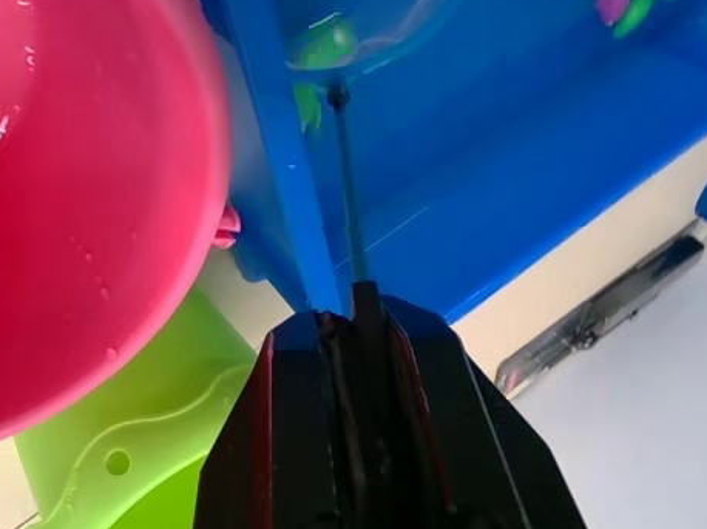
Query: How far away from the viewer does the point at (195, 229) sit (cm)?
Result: around 11.3 centimetres
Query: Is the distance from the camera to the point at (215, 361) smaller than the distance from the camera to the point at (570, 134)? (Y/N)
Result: Y
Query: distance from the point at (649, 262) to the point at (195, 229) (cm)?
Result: around 61.3 centimetres
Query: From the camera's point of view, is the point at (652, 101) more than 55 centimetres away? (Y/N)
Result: N
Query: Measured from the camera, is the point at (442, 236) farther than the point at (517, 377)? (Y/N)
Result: N
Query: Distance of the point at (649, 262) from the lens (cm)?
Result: around 63.2 centimetres
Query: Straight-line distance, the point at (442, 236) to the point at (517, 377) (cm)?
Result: around 35.3 centimetres
